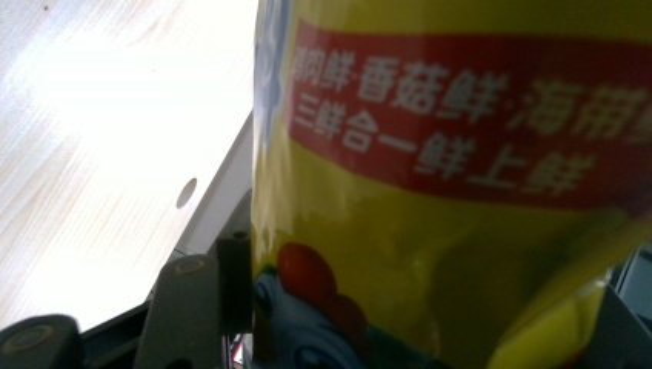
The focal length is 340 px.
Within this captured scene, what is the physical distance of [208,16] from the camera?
0.298 metres

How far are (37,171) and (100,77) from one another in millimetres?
69

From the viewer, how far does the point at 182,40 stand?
0.276 m

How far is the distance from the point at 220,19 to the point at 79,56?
165 mm

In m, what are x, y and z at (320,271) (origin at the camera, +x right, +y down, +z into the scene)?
(-0.001, 0.017, 0.064)

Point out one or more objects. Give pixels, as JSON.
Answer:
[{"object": "yellow pouch", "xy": [431, 254]}]

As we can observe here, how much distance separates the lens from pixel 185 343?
0.187 feet

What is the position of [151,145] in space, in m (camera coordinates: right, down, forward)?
(-0.164, -0.037, 0.313)

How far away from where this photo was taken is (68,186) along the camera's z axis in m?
0.233

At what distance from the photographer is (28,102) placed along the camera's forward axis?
173mm

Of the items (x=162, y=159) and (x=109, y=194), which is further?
(x=162, y=159)

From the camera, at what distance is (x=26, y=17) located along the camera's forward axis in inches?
6.00

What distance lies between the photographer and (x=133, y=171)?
0.304 metres

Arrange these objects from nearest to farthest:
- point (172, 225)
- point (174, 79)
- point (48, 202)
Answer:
point (48, 202) < point (174, 79) < point (172, 225)

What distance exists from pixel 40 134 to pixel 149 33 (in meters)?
0.098

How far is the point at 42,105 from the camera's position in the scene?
0.596 ft

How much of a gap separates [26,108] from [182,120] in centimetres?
17.8

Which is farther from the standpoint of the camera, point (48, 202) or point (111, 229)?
point (111, 229)
